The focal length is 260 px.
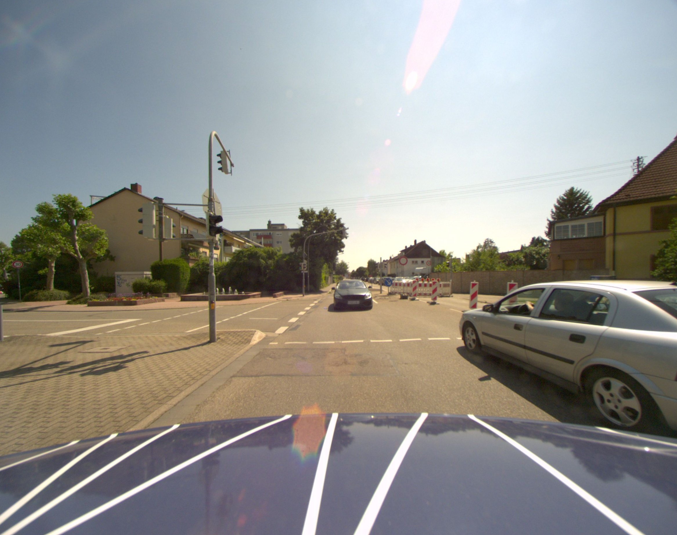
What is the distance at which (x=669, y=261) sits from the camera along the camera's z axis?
12.6m

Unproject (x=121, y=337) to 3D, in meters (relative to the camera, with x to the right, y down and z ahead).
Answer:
(-6.79, 2.19, 8.05)

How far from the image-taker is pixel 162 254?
26593mm

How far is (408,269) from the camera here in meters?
66.0

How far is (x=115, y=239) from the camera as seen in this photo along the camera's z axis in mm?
30603

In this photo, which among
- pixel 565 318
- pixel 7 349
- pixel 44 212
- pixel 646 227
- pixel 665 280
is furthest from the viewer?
pixel 44 212

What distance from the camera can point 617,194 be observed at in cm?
1880

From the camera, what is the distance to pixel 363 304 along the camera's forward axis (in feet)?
43.3

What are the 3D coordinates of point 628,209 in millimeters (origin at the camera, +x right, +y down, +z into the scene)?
(19397, -3841, 18205)

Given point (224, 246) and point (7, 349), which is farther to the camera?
point (224, 246)

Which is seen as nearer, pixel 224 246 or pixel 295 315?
pixel 295 315

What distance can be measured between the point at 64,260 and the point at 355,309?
31.0 m

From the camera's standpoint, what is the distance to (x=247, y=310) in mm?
14740

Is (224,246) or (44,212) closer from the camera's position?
(44,212)

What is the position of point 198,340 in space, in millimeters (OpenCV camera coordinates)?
(-3778, 1966, 6962)

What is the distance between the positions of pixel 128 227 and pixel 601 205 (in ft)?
145

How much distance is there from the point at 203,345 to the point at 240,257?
23.5 meters

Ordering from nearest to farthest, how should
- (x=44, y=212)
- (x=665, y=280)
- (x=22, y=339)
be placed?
(x=22, y=339)
(x=665, y=280)
(x=44, y=212)

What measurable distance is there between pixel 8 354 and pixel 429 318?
1210 cm

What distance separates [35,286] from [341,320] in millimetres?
37451

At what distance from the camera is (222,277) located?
93.0 feet

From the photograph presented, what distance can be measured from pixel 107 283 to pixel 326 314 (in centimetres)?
2646

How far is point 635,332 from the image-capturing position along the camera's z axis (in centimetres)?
237
